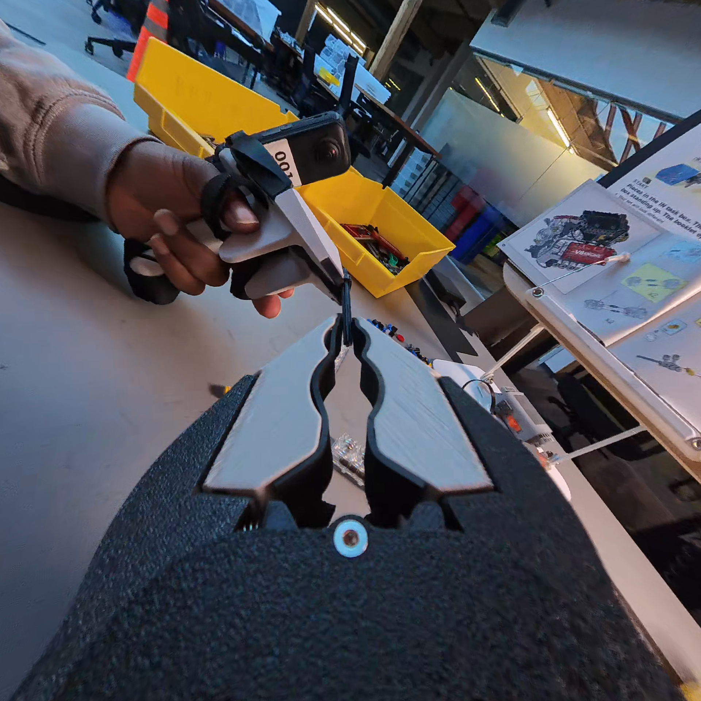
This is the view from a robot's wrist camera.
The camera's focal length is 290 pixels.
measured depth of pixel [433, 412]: 3.3 inches.
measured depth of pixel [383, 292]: 18.9 inches.
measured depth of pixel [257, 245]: 6.8 inches.
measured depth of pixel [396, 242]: 27.5 inches.
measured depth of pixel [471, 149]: 180.5 inches.
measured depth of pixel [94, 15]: 102.8 inches.
